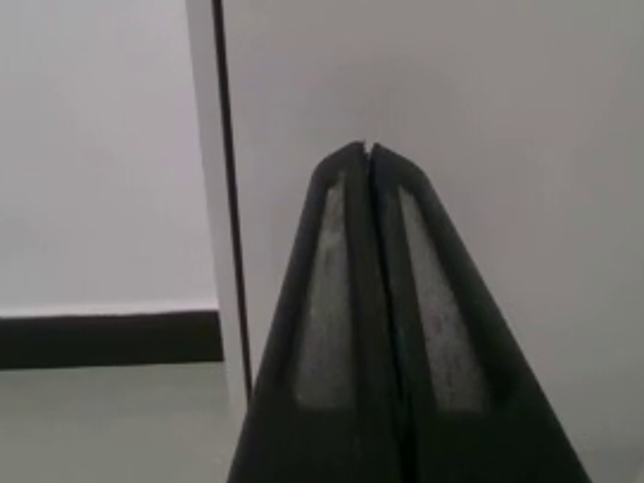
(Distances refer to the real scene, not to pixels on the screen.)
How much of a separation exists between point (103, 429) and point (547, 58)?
1.854 feet

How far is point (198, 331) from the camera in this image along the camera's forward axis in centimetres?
72.2

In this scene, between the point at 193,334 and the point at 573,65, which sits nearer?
the point at 573,65

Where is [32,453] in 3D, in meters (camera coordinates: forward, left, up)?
(0.692, 0.257, -0.187)

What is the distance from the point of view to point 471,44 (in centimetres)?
26.6

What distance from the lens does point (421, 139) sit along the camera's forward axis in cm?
29.0

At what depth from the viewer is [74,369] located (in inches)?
29.29

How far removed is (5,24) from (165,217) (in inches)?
7.76

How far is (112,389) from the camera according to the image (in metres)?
0.732

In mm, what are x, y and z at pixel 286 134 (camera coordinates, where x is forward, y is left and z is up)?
(282, 13, 39)

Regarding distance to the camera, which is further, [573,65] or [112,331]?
[112,331]

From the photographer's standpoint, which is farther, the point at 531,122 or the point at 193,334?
the point at 193,334

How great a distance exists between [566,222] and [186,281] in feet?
1.414

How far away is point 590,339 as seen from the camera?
38.7 centimetres

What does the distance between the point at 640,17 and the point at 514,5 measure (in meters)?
0.046

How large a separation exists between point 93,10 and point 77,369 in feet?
1.203

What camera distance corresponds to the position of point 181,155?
0.603 m

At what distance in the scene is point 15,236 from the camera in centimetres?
64.8

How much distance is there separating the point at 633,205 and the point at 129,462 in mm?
512

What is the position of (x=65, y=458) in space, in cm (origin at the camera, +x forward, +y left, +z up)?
(68.9, 22.6, -19.0)

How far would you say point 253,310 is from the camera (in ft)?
1.112
